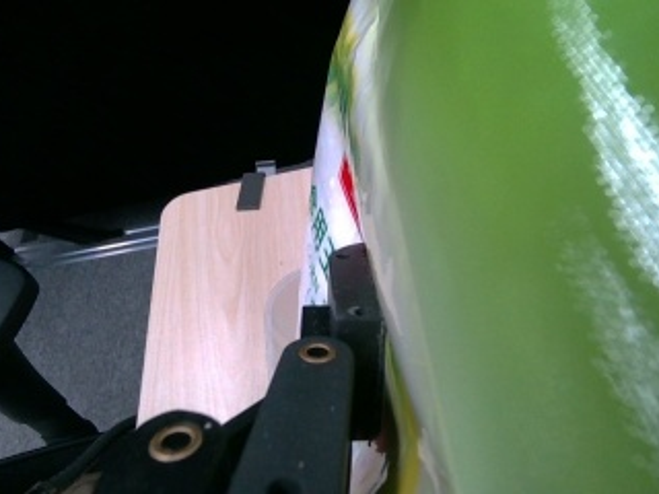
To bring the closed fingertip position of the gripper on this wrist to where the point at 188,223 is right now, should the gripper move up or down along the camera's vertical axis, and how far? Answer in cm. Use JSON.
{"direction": "up", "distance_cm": 2.8}

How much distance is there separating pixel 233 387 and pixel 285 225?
0.141 metres

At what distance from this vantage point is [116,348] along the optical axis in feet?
3.490

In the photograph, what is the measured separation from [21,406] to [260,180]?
345 mm

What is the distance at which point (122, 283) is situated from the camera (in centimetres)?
117.2

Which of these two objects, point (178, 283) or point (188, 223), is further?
point (188, 223)

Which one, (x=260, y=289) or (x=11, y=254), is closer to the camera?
(x=260, y=289)

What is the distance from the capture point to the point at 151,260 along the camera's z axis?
1.200 meters

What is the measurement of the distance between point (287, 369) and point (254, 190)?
355 millimetres

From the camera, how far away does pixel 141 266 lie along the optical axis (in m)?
1.194

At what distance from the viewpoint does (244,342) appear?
0.325m

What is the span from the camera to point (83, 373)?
1.038 m

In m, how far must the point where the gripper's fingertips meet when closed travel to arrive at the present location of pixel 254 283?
0.251

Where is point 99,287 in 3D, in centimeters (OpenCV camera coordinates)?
(-61.0, 10.7, 117.7)

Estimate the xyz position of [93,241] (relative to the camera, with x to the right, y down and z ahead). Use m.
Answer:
(-0.666, -0.015, 1.251)

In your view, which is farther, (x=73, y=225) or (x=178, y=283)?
(x=73, y=225)

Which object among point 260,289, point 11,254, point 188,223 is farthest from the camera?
point 11,254

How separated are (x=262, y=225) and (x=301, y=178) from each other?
0.061 metres

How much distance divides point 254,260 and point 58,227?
3.481 ft

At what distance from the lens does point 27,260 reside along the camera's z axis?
1.268m

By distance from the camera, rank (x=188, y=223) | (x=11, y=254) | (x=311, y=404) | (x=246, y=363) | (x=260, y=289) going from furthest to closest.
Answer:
(x=11, y=254) → (x=188, y=223) → (x=260, y=289) → (x=246, y=363) → (x=311, y=404)

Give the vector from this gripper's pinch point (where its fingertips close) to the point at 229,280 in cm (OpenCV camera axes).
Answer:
(-8.7, 2.1, 24.6)

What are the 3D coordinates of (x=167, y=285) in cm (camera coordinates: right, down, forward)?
(-13.2, 3.1, 36.5)

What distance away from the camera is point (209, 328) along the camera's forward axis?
33.6cm

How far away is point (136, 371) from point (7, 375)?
0.650m

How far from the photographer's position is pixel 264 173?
0.423m

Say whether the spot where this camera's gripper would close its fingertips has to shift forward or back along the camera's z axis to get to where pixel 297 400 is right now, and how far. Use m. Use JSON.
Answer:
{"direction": "back", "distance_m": 0.048}
